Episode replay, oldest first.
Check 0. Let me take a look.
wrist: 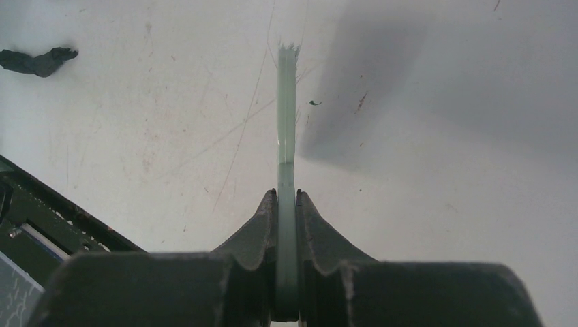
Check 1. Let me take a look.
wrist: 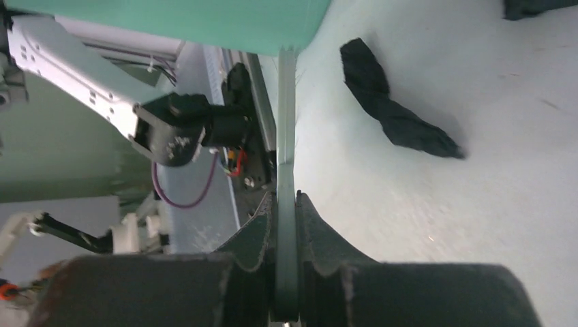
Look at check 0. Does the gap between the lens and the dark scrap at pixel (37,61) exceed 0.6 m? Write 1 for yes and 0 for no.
0
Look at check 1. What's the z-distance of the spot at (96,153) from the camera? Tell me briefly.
1.609 m.
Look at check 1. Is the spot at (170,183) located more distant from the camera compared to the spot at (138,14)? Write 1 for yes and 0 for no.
1
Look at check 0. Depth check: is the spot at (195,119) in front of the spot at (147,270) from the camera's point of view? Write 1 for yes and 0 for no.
0
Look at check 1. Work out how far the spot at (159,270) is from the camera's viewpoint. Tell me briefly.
Close to 0.033 m.
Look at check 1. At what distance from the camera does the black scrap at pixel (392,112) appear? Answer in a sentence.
I'd estimate 0.245 m.
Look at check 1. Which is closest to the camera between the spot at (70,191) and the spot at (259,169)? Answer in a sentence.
The spot at (259,169) is nearer the lens.
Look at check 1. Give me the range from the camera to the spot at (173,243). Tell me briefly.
0.743 m from the camera.
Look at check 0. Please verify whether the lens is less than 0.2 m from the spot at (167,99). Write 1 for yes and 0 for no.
0
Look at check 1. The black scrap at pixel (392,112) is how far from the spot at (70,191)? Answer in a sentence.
I'd say 2.072 m.
